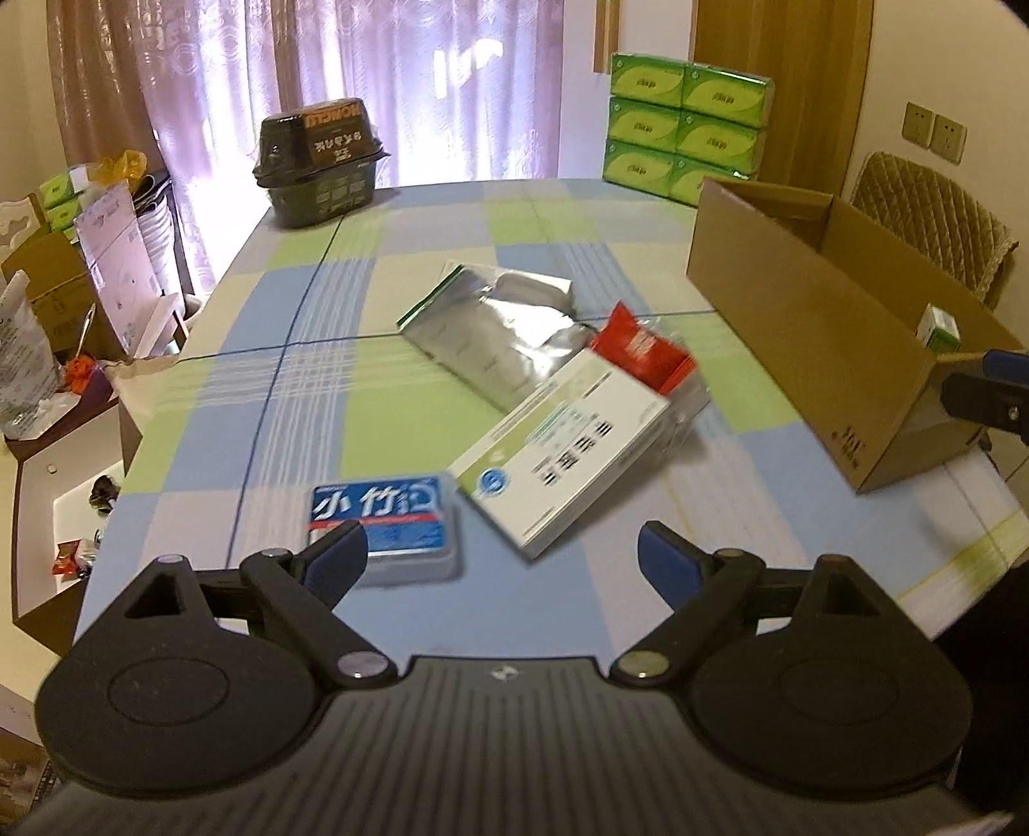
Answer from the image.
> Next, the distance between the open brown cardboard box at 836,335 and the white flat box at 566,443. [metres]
0.228 metres
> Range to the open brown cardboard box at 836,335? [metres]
0.295 metres
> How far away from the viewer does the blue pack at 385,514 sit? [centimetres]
24.9 centimetres
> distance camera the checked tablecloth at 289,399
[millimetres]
365 millimetres
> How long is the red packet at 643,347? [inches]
2.5 inches
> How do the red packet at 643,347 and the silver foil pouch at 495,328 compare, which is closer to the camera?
the red packet
